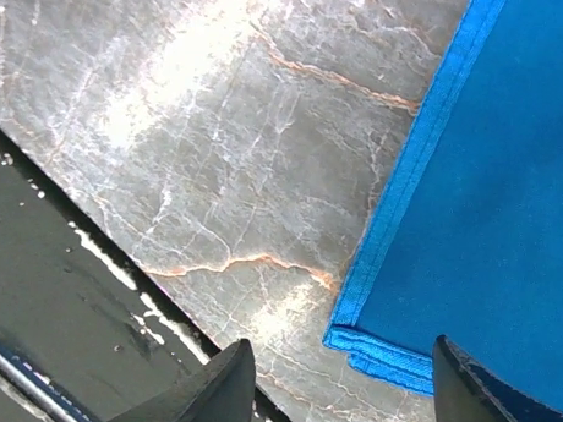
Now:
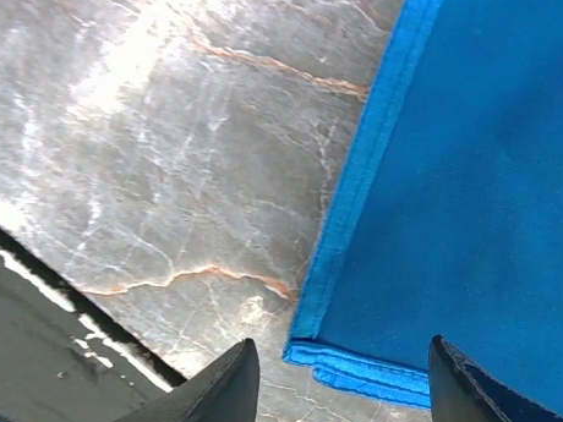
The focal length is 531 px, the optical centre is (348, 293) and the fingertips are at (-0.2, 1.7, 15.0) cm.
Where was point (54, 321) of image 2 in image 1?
[117, 297]
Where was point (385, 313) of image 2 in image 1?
[418, 306]
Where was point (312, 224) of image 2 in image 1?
[359, 222]
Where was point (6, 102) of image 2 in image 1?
[101, 99]
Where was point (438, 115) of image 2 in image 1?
[479, 130]
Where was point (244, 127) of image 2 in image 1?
[305, 132]
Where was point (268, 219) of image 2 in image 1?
[320, 215]
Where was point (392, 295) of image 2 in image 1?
[425, 290]
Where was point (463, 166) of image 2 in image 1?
[498, 177]
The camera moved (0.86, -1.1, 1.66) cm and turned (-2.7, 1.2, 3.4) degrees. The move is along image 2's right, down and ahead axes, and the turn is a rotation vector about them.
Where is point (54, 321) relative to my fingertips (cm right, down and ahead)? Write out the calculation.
In image 1: (117, 297)
Lens distortion: small
Corrected for the turn = (117, 297) rotated by (2.7, -1.2, -3.4) degrees = (104, 286)
Parallax in x = 104 - 54 = 50 px
Pixels from centre = 104 - 348 = -244 px
Depth = (focal length * move right - pixels from centre * move ahead) / parallax = (531 * 0.86 - (-244) * 1.66) / 50 = (456.66 - (-405.04)) / 50 = 861.7 / 50 = 17.2 cm
Right of the camera = (x - centre x) * depth / focal length = (54 - 348) * 17.2 / 531 = -9.5 cm
Down from the camera = (y - centre y) * depth / focal length = (321 - 293) * 17.2 / 531 = 0.9 cm
From the fingertips = (right, down, depth) - fingertips = (-9.5, 0.9, 17.2) - (-0.2, 1.7, 15.0) = (-9.3, -0.8, 2.2) cm
Would closing now pinch that exact spot? no
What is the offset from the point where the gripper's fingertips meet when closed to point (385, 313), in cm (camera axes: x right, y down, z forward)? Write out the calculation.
In image 1: (418, 306)
Lens distortion: small
Corrected for the turn = (418, 306) rotated by (2.7, -1.2, -3.4) degrees = (407, 277)
Parallax in y = 277 - 313 = -36 px
Pixels from centre = 277 - 293 = -16 px
Depth = (focal length * move down - pixels from centre * move ahead) / parallax = (531 * (-1.1) - (-16) * 1.66) / (-36) = (-584.1 - (-26.56)) / (-36) = -557.54 / (-36) = 15.5 cm
Right of the camera = (x - centre x) * depth / focal length = (385 - 348) * 15.5 / 531 = 1.1 cm
Down from the camera = (y - centre y) * depth / focal length = (313 - 293) * 15.5 / 531 = 0.6 cm
From the fingertips = (right, down, depth) - fingertips = (1.1, 0.6, 15.5) - (-0.2, 1.7, 15.0) = (1.3, -1.1, 0.5) cm
Would closing now pinch that exact spot? maybe
